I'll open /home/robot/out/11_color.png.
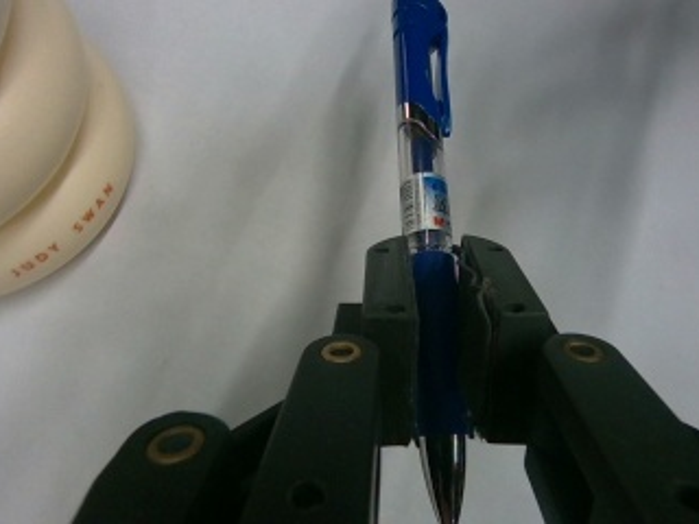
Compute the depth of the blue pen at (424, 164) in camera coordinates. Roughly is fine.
Relative to the camera, the blue pen at (424, 164) sits at a depth of 10 cm.
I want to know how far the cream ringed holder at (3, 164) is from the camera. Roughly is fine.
Along the camera's viewing axis, the cream ringed holder at (3, 164) is 12 cm out.
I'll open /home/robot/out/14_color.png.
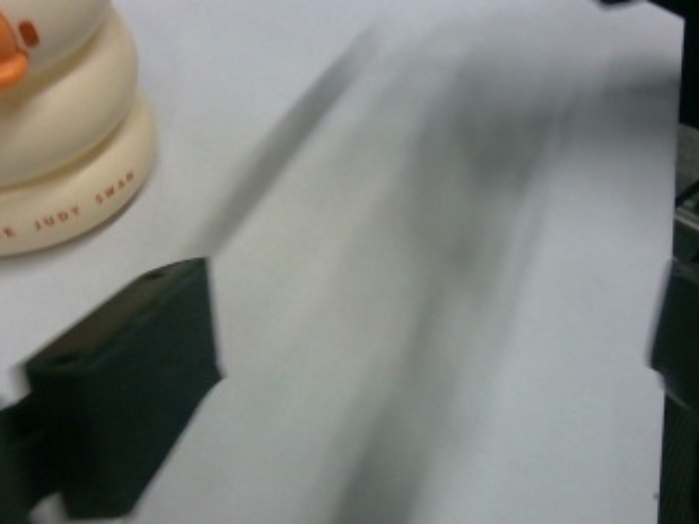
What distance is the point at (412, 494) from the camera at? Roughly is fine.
In camera coordinates, the point at (412, 494) has a depth of 15 cm.
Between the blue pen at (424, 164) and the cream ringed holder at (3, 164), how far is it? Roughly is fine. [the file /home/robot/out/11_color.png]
The distance of the cream ringed holder at (3, 164) from the blue pen at (424, 164) is about 10 cm.
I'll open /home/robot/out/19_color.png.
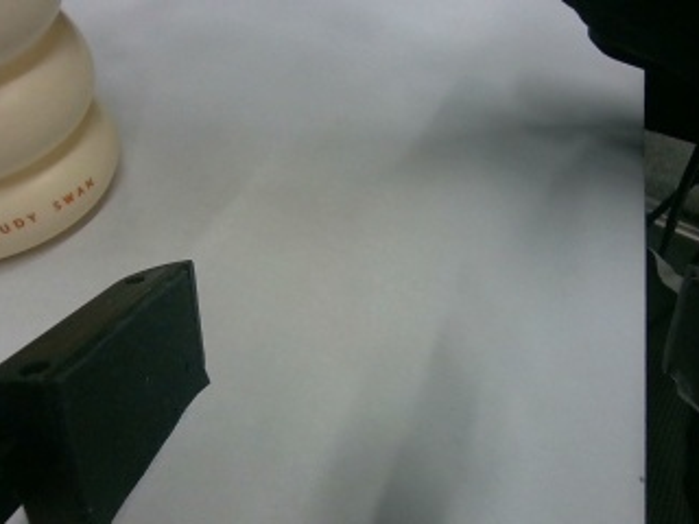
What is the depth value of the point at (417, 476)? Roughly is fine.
From where the picture was taken, the point at (417, 476) is about 15 cm away.
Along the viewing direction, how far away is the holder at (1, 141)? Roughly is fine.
From the lens, the holder at (1, 141) is about 15 cm away.
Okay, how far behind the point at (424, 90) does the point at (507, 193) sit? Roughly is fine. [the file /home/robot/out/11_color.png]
The point at (507, 193) is farther from the camera than the point at (424, 90) by 7 cm.
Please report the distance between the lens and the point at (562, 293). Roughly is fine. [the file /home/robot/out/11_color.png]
From the lens, the point at (562, 293) is about 17 cm away.
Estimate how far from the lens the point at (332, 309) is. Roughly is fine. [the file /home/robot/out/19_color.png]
The z-distance from the camera to the point at (332, 309) is 19 cm.
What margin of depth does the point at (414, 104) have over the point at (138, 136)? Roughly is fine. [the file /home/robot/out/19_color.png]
The point at (414, 104) is farther from the camera than the point at (138, 136) by 4 cm.
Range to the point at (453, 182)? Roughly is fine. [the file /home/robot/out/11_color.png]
The point at (453, 182) has a depth from the camera of 18 cm.
